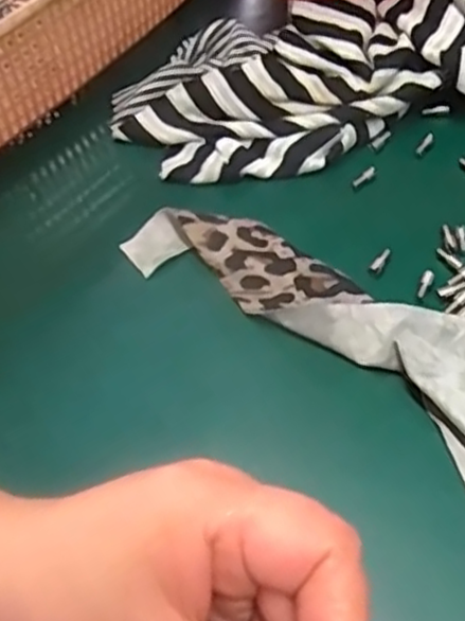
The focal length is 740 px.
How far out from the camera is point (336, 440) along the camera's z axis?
279 mm

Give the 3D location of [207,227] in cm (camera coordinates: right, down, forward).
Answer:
(-1.1, -3.7, 33.4)

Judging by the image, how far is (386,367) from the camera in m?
0.285

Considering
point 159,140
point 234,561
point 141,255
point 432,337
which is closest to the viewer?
point 234,561

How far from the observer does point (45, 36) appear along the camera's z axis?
0.363 m

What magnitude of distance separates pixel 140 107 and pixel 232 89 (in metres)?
0.051

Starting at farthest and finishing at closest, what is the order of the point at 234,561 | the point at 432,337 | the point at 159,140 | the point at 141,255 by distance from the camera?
the point at 159,140, the point at 141,255, the point at 432,337, the point at 234,561

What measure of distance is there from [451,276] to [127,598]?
194mm

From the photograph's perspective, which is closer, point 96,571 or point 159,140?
point 96,571

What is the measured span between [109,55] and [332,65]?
0.123 meters

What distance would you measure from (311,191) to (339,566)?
0.216 m

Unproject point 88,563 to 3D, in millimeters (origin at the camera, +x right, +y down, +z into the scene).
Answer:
(-36, 63, 188)

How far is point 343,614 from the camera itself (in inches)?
6.86

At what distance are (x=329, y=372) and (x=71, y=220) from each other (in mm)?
158

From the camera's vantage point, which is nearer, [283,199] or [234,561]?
[234,561]

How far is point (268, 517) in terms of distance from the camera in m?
0.180

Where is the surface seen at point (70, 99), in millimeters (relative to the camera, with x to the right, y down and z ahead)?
(-88, -115, 412)

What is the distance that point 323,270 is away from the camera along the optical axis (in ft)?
1.031

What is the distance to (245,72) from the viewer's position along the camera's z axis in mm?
376

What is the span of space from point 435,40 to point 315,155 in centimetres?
8.3

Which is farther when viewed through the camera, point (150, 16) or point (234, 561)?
point (150, 16)

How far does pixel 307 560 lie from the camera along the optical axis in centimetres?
17.8

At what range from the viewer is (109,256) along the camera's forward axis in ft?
1.165
